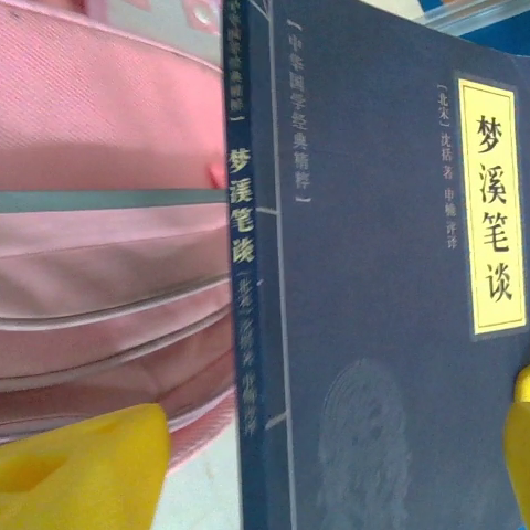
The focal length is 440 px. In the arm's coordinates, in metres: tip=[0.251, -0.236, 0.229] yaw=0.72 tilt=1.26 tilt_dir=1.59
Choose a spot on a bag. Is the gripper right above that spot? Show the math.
Bag: at (103, 317)
Going straight down, the gripper lands at: (254, 426)
Offset right in the image ≈ 0.041 m, after correcting for the viewing angle (in raw pixels, the point is left of the landing spot)
Offset up in the image ≈ 0.052 m
Image right, in the arm's axes = (cos(yaw), sin(yaw)) = (cos(0.72), sin(0.72)) = (0.752, 0.659)
Image up, in the arm's axes = (-sin(yaw), cos(yaw)) = (-0.659, 0.752)
Move = offset right × image right + offset up × image up = 0.041 × (0.752, 0.659) + 0.052 × (-0.659, 0.752) = (-0.003, 0.066) m
New position = tip + move = (0.251, -0.236) + (-0.003, 0.066) = (0.248, -0.170) m
Length of the move = √((-0.003)² + 0.066²) = 0.066 m
Lined up (within 0.02 m)? 0.066 ≥ 0.02, so no
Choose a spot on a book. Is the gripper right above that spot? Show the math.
Book: at (385, 190)
Going straight down, the gripper lands at: (254, 426)
Offset right in the image ≈ 0.021 m
Offset up in the image ≈ 0.068 m
Image right, in the arm's axes = (cos(yaw), sin(yaw)) = (cos(0.72), sin(0.72)) = (0.752, 0.659)
Image up, in the arm's axes = (-sin(yaw), cos(yaw)) = (-0.659, 0.752)
Move = offset right × image right + offset up × image up = 0.021 × (0.752, 0.659) + 0.068 × (-0.659, 0.752) = (-0.029, 0.065) m
New position = tip + move = (0.251, -0.236) + (-0.029, 0.065) = (0.222, -0.171) m
Length of the move = √((-0.029)² + 0.065²) = 0.071 m
Lined up (within 0.02 m)? 0.071 ≥ 0.02, so no
